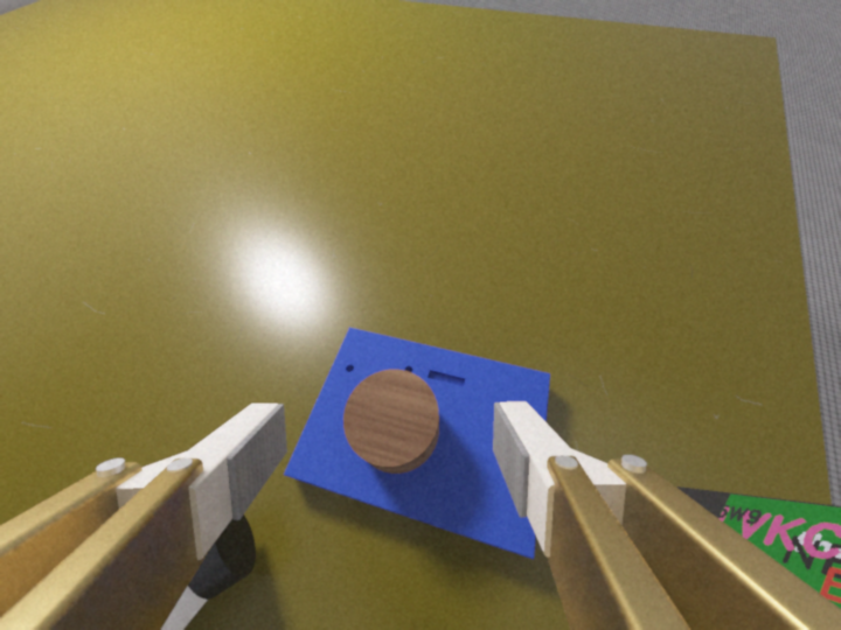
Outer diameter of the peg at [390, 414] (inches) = 1.6
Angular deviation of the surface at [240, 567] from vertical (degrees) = 0
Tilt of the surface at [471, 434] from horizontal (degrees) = 0
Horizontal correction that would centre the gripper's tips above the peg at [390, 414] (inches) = 0.5
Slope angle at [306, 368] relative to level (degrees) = 0
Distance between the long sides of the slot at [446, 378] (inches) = 0.2
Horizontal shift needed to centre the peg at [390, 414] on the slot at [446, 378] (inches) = 1.4
